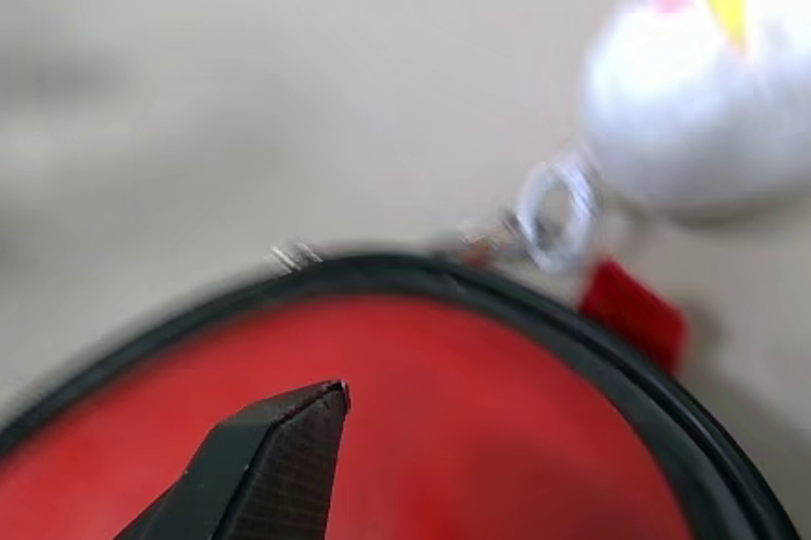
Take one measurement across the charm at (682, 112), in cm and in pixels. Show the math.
Actual span ~ 5.1 cm
Edges: (593, 45), (782, 189)
Apparent span = sqrt((782 - 593)**2 + (189 - 45)**2) = 238 px
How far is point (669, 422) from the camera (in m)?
0.12
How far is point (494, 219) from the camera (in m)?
0.18
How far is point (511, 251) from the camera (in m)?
0.18
